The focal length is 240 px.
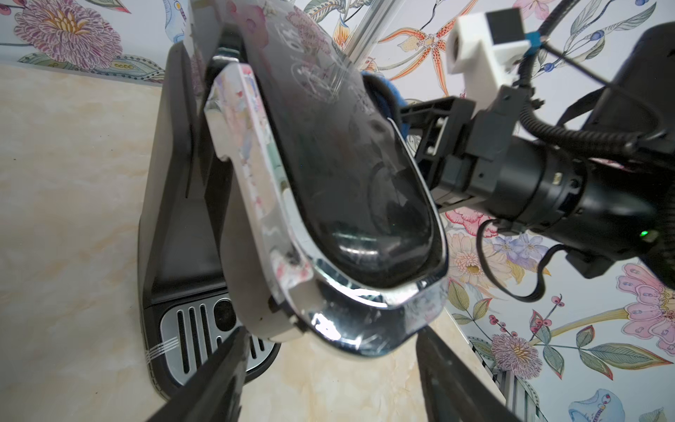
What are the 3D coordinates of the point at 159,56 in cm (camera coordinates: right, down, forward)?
(-26.8, -21.3, 36.1)

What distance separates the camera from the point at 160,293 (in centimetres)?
20.6

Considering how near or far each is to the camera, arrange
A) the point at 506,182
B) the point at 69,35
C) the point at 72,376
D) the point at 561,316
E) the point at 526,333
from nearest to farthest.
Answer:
the point at 506,182, the point at 72,376, the point at 69,35, the point at 561,316, the point at 526,333

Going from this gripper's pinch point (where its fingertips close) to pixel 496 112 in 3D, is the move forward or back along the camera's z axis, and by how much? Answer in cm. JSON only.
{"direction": "forward", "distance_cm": 3.6}

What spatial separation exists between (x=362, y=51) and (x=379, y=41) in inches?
1.72

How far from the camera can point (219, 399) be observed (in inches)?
2.83

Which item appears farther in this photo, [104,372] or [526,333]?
[526,333]

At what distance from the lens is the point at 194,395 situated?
6.2cm

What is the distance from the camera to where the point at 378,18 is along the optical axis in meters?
0.522

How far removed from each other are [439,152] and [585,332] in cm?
51.2

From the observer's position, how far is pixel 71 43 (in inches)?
11.66

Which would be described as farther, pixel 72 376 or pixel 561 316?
pixel 561 316

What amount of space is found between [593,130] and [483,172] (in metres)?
0.085

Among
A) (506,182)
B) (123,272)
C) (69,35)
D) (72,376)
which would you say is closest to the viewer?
(506,182)

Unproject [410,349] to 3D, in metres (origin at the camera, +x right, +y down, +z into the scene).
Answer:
(0.119, 0.209, 0.368)

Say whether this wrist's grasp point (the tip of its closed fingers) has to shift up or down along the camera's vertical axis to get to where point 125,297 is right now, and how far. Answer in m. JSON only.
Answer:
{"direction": "down", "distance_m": 0.026}

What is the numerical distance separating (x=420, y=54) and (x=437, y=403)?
0.573 m

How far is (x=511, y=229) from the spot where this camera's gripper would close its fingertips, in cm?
13.9

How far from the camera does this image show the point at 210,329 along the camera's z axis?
218 mm

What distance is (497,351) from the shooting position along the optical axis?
1.666ft

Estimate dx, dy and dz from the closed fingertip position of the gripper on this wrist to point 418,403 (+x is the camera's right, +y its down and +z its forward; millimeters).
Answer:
(116, 205, 230)

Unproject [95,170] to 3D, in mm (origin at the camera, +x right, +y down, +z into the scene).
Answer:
(-255, -35, 252)

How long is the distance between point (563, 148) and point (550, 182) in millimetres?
29

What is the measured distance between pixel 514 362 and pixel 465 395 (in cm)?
60.3

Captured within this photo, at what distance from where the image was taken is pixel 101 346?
18.8 cm

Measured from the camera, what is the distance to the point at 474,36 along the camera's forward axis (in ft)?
0.553

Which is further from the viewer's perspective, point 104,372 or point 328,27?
point 328,27
